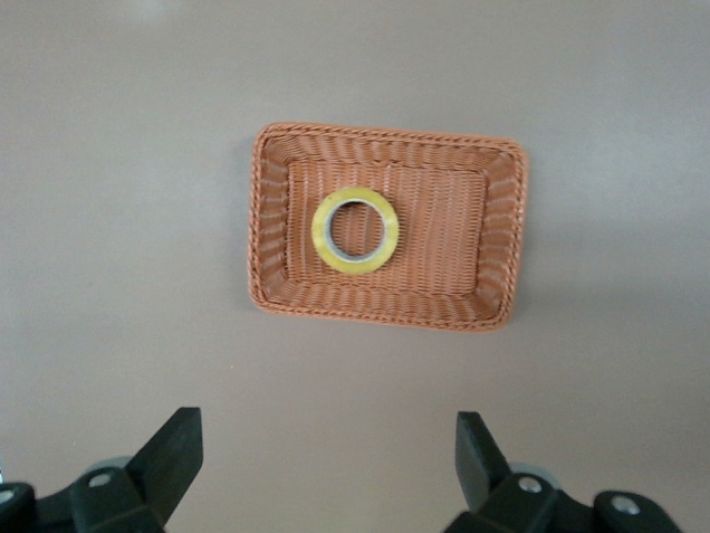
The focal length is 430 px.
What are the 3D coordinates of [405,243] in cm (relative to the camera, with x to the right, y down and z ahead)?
(7.2, -3.3, 61.4)

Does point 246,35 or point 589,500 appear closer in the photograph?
point 246,35

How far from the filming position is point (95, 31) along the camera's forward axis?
2.000 feet

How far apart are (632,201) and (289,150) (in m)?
0.47

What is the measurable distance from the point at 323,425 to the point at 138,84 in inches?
22.21

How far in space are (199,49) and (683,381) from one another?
0.83 m

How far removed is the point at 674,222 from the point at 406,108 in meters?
0.40

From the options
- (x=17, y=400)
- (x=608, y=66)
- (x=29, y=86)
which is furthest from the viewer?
(x=17, y=400)

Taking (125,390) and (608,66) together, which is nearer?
(608,66)

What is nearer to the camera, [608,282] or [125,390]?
[608,282]

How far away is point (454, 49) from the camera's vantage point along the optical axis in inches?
22.83

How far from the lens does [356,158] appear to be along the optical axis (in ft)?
1.94

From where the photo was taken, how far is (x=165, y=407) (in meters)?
0.67

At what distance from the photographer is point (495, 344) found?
2.043 feet

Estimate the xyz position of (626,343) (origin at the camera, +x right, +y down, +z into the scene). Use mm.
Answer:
(388, 110, 609)

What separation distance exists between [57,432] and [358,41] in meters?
0.76

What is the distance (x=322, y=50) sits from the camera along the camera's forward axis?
0.59 meters

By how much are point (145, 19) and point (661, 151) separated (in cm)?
72.9

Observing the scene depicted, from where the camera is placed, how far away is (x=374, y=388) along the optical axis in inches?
25.31

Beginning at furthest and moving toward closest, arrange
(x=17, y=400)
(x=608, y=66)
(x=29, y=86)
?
(x=17, y=400), (x=29, y=86), (x=608, y=66)

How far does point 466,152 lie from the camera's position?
55.3 centimetres

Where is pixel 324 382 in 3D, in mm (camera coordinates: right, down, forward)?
(-46, 174, 647)

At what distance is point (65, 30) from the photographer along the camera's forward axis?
61.2cm
